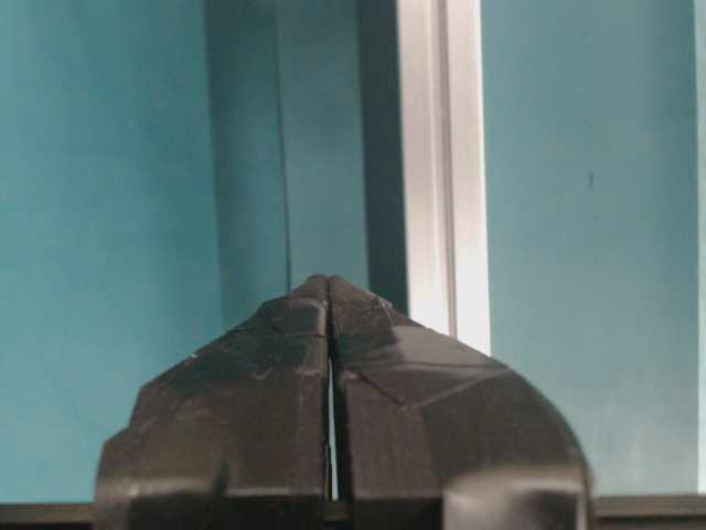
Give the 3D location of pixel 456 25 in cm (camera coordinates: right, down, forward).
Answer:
(4.3, -8.7, 26.0)

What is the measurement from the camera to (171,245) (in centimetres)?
32.3

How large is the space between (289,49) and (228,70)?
29 mm

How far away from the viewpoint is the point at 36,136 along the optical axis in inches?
12.88

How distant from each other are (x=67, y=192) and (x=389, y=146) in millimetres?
152

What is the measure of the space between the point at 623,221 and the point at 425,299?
94mm

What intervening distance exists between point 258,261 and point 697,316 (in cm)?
18.7

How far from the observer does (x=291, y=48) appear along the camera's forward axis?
0.308 metres

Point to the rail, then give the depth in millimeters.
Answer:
(441,166), 266 millimeters

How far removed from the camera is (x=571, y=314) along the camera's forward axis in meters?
0.297

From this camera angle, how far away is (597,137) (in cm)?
28.9

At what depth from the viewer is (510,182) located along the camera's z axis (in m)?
0.297

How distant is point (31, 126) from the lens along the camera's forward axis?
12.89 inches

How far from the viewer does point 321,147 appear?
309mm

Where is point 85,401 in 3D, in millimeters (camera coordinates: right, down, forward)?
(-122, 68, 337)
